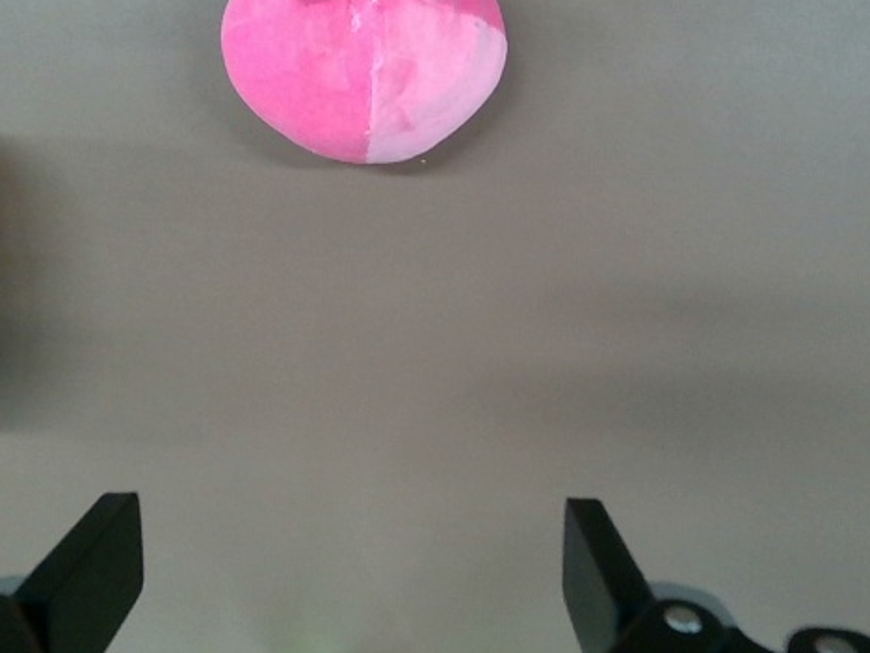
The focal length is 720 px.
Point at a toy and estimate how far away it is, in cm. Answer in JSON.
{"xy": [363, 36], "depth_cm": 41.1}
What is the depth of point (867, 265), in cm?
58.5
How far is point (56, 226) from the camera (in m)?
0.581
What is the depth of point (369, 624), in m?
0.660
